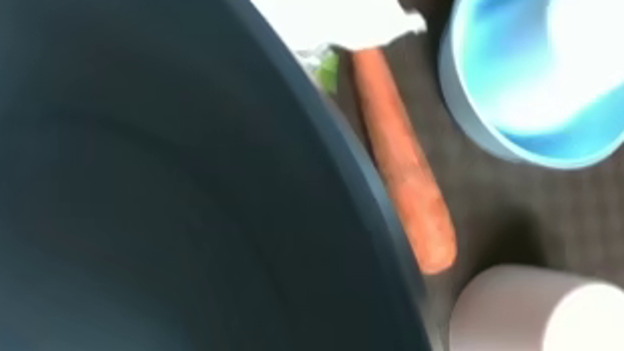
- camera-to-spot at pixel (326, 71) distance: 33.0 centimetres
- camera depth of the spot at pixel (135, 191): 13.0 centimetres
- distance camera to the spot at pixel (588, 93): 31.3 centimetres
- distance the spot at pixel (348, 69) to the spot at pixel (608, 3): 13.1 centimetres
